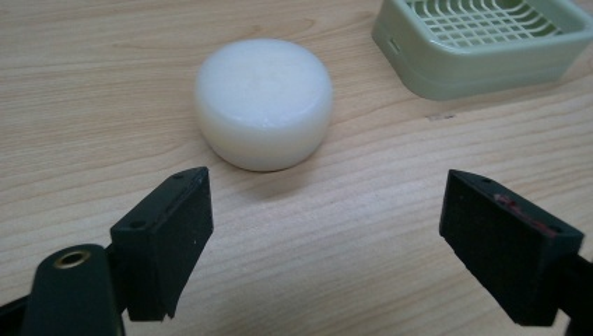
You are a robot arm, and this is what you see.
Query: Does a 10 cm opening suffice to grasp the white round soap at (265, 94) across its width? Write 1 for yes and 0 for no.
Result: 1
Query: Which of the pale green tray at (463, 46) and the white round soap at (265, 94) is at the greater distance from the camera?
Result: the pale green tray
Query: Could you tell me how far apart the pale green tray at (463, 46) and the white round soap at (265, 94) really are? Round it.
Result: 5 in
